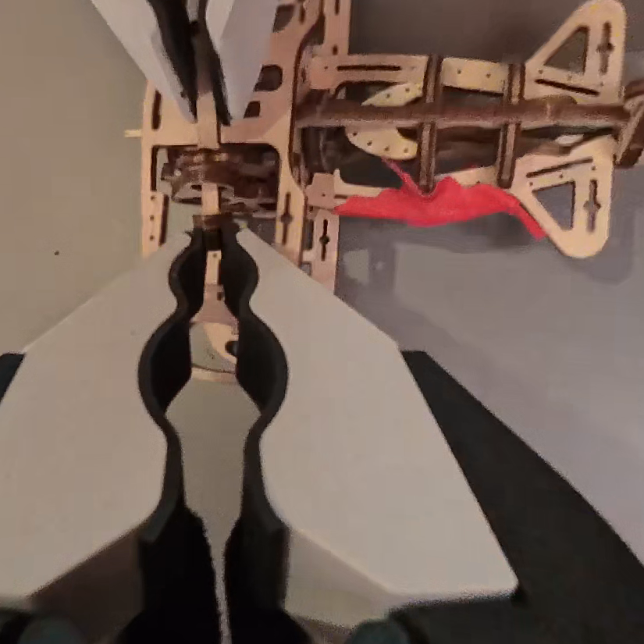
**Question:** please estimate depth for the spot at pixel (x=354, y=80)
I need it in centimeters. Tell me briefly.
**Answer:** The camera is 16 cm from the spot at pixel (x=354, y=80).

**Question:** Give me the range from the camera to the spot at pixel (x=512, y=463). I need it in centimeters. Tell me briefly.
**Answer:** The spot at pixel (x=512, y=463) sits about 8 cm away.

**Question:** Report the depth value at the spot at pixel (x=446, y=496). I need it in centimeters. Tell me briefly.
**Answer:** Its depth is about 8 cm.

**Question:** How far is the spot at pixel (x=217, y=60) from where the picture was taken (centimeters)? Tell me briefly.
**Answer:** 13 cm or so.

**Question:** I want to know how far the spot at pixel (x=464, y=575) is from the camera. I need it in centimeters. Tell me briefly.
**Answer:** Somewhere near 7 cm.

**Question:** For this image, determine the depth of the spot at pixel (x=318, y=560). I need it in centimeters. Tell me briefly.
**Answer:** That's 7 cm.

**Question:** Find the depth of the spot at pixel (x=297, y=38). I need it in centimeters. Tell me briefly.
**Answer:** 15 cm, roughly.

**Question:** Tell me how far it is between the spot at pixel (x=446, y=496) and the spot at pixel (x=464, y=575). I need it in centimeters. Tell me briefly.
**Answer:** It's about 1 cm.

